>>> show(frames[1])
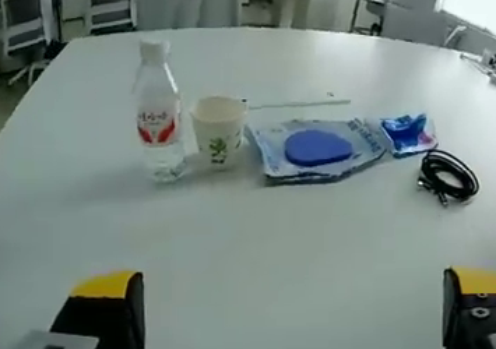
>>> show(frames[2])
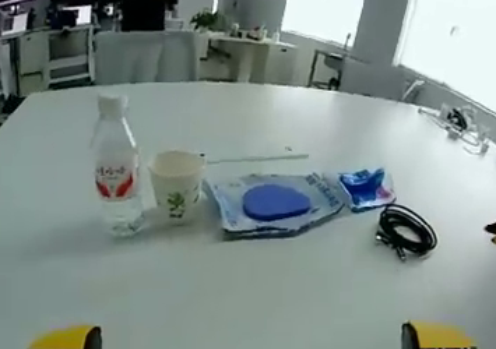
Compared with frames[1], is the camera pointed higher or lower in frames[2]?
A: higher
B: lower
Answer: A
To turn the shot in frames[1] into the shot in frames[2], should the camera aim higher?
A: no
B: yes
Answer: B
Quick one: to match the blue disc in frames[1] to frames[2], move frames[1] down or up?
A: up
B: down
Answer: B
